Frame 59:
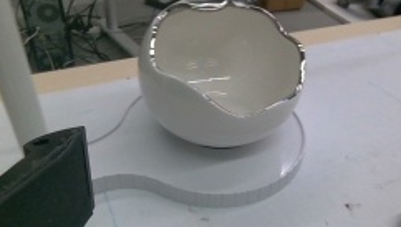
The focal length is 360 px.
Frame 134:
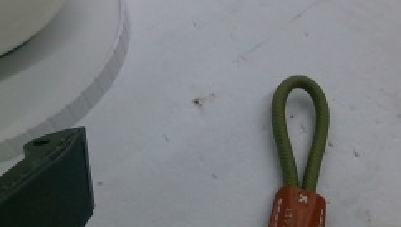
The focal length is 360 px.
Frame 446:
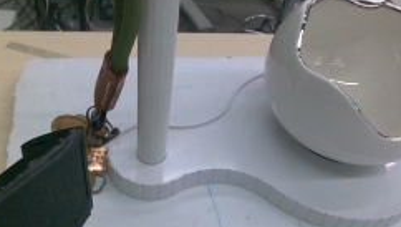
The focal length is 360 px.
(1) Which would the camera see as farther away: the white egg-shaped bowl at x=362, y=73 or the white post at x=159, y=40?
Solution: the white egg-shaped bowl
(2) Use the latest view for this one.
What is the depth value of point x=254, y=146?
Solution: 10.6 inches
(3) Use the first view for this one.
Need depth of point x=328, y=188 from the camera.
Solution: 11.5 inches
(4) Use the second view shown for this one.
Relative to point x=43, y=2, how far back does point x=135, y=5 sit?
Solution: 2.8 inches
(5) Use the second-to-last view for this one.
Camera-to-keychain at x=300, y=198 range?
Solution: 6.2 inches
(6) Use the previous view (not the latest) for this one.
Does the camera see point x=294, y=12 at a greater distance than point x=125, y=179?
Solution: yes
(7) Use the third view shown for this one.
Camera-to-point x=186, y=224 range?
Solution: 9.0 inches
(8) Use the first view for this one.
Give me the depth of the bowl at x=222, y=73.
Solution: 13.4 inches
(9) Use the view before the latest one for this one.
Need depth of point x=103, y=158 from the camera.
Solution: 7.1 inches
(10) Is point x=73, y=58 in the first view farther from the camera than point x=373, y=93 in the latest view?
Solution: yes
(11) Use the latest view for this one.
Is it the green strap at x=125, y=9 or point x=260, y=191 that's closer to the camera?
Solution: the green strap at x=125, y=9
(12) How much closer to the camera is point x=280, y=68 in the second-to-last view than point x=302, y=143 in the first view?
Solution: 4.2 inches
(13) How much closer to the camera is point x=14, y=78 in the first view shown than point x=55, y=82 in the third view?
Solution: 3.6 inches
